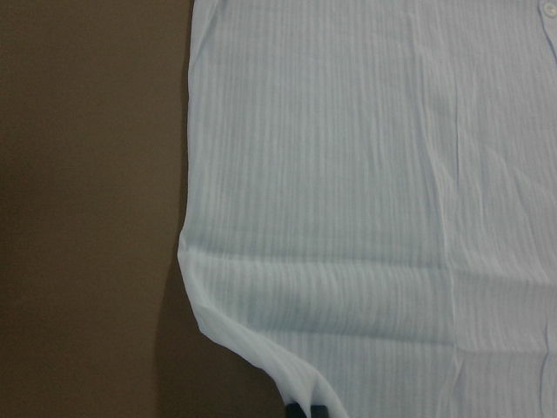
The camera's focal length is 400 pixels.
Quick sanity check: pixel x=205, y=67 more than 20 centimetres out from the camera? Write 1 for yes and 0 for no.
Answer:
1
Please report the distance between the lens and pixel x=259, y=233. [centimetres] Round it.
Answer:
22 centimetres.
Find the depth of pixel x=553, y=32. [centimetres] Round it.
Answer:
31 centimetres.
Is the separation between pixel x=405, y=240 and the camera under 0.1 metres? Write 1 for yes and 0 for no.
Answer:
0
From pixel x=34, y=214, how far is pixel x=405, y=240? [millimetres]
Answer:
196 millimetres.
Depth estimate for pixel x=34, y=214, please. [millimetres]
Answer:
199 millimetres.
